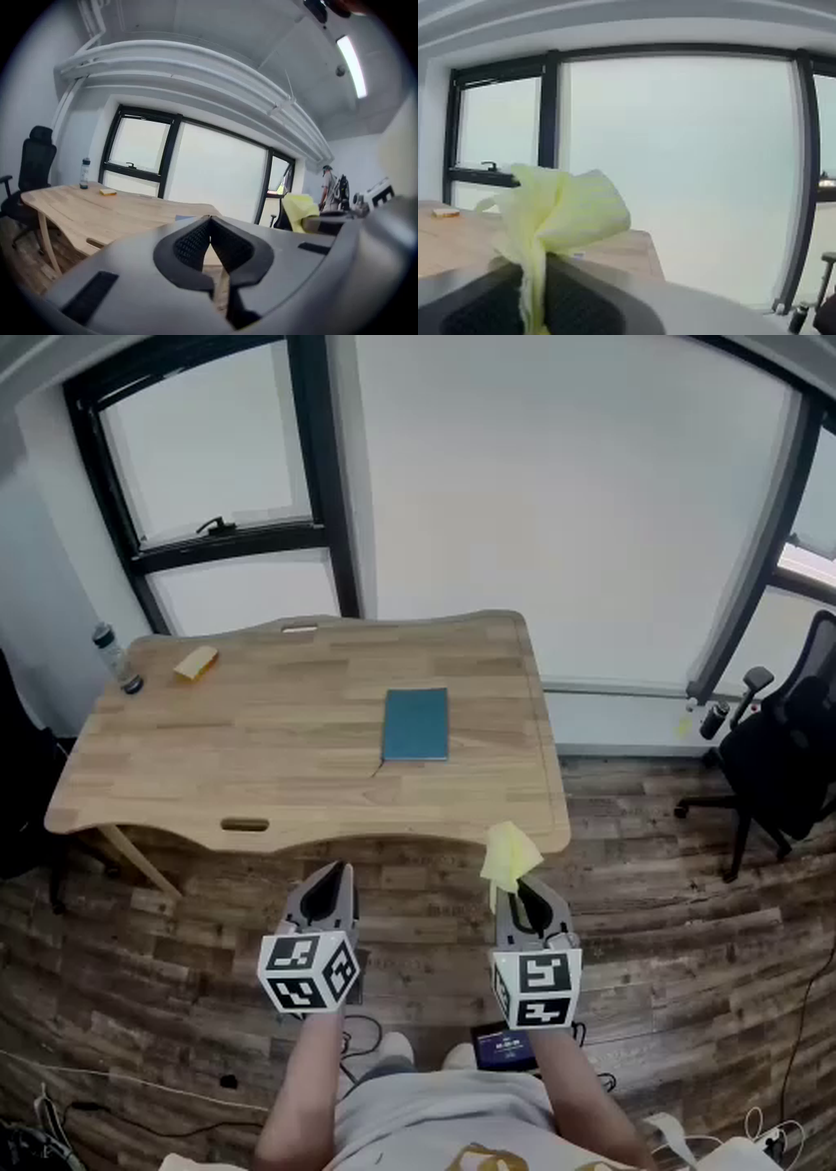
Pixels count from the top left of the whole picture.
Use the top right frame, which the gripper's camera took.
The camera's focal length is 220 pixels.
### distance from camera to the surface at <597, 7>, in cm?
about 103.3 centimeters

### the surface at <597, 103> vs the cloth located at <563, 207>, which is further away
the surface at <597, 103>

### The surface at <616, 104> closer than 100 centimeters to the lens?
no

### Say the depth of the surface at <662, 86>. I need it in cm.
about 138.6 centimeters

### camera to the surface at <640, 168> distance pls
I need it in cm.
about 140.1 centimeters

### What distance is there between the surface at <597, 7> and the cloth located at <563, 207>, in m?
about 1.292 meters

